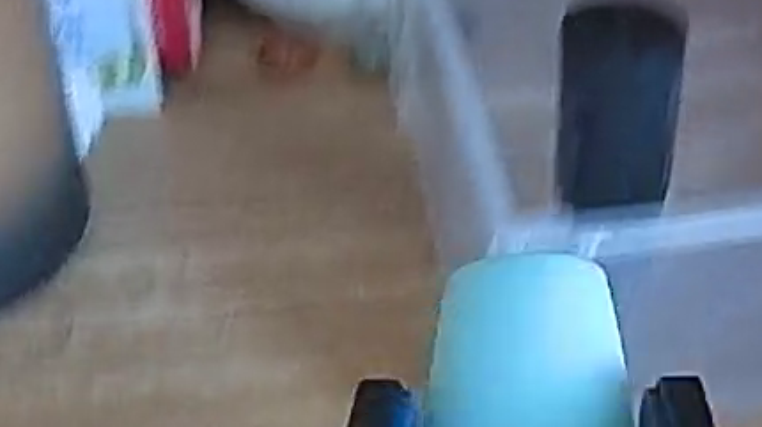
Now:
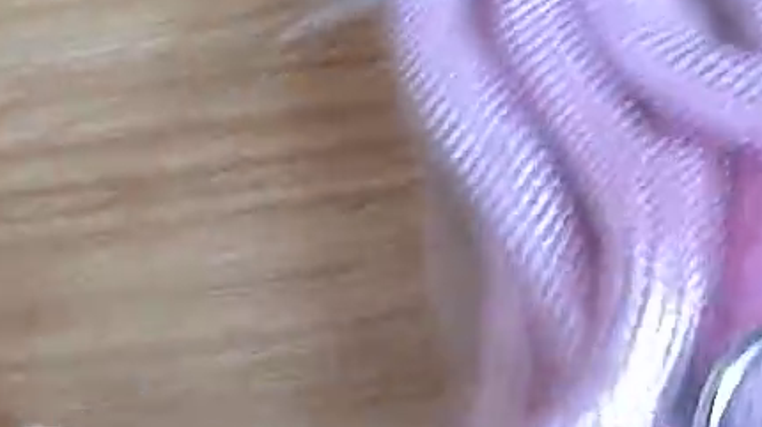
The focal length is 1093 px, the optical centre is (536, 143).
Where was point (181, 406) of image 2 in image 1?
out of view
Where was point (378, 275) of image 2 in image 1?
out of view
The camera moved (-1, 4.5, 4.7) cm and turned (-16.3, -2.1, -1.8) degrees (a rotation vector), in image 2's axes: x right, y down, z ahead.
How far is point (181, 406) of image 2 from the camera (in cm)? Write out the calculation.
In image 1: out of view, so can't triangulate
Depth by eye: about 14.4 cm
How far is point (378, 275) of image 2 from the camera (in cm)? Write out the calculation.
In image 1: out of view, so can't triangulate
Depth by eye: about 16.0 cm
